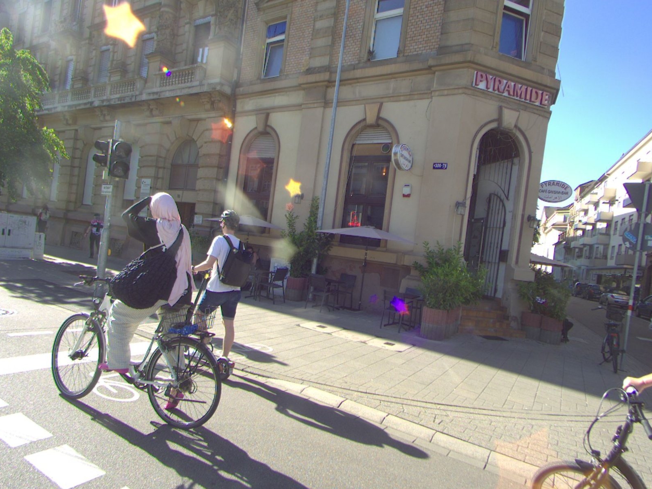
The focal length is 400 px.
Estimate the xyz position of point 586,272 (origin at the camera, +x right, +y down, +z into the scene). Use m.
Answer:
(37.84, 3.97, 57.96)

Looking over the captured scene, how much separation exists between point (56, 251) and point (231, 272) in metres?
16.3

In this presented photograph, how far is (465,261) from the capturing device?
986 cm

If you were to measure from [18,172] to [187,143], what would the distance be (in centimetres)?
557

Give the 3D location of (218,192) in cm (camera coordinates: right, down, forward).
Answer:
(-378, -175, 1427)

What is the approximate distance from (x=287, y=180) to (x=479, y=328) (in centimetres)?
694

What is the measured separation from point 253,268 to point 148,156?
13.7 meters

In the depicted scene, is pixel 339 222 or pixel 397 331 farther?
pixel 339 222

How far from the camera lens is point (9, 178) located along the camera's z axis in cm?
1357

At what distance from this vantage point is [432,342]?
795 cm

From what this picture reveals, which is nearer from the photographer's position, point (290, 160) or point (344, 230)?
point (344, 230)

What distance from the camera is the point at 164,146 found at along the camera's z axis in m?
16.0

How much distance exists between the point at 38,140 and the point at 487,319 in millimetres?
16382

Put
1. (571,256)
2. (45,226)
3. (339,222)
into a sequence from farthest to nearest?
(571,256), (45,226), (339,222)

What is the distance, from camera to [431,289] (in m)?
8.39

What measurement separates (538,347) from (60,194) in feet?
70.3

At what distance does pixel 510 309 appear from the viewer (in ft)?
33.4

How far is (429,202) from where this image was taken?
32.8 ft

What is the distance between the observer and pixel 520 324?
10.2 m

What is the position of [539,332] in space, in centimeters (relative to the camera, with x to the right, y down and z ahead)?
(524, 208, 978)

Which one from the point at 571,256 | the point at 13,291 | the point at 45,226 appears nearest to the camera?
the point at 13,291

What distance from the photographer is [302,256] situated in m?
11.0
